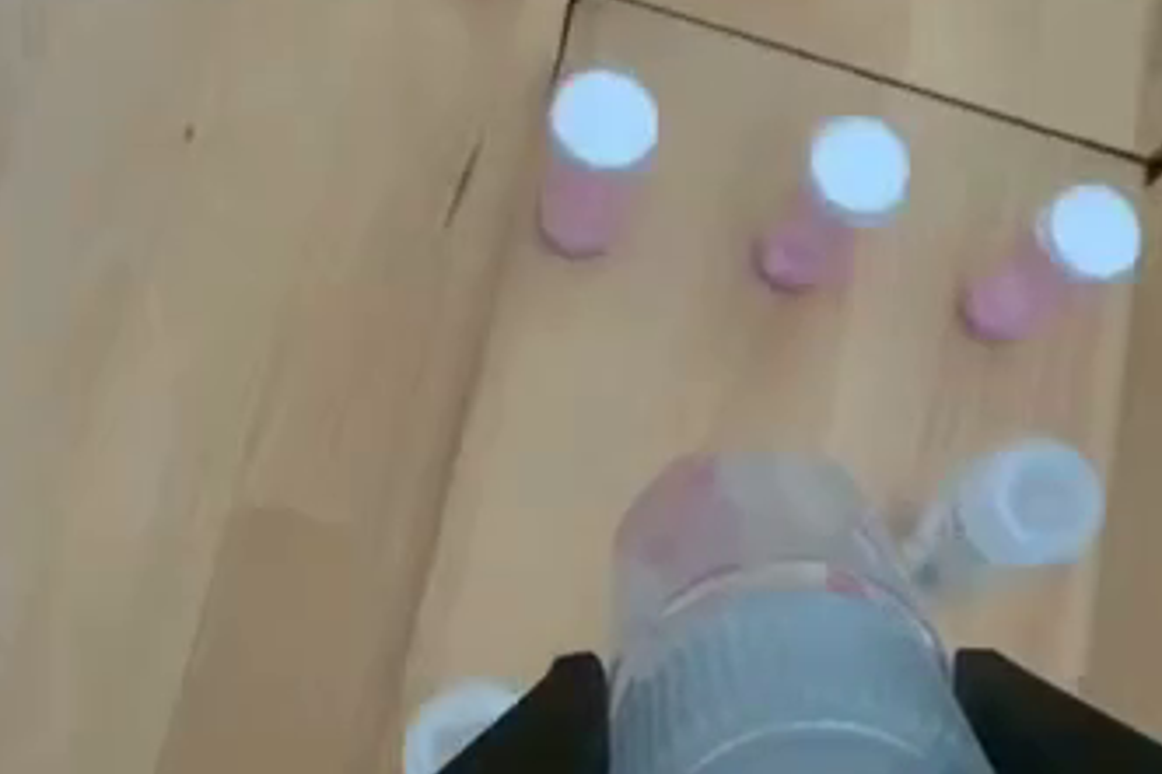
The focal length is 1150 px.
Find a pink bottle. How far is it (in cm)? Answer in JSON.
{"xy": [1079, 246], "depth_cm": 30.3}
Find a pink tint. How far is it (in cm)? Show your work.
Position in the image: (589, 194)
Endpoints: (540, 201), (626, 218)
Size in pixels = √((626 - 540)² + (218 - 201)²) = 88 px
Actual size ≈ 2.5 cm
Distance = focal length · actual size / size in pixels = 1150 · 2.5 / 88 = 32.7 cm
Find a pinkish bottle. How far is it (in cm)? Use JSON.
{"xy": [862, 159], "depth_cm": 29.2}
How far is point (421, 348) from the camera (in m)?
0.37
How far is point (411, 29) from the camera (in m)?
0.39
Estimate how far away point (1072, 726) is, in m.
0.09
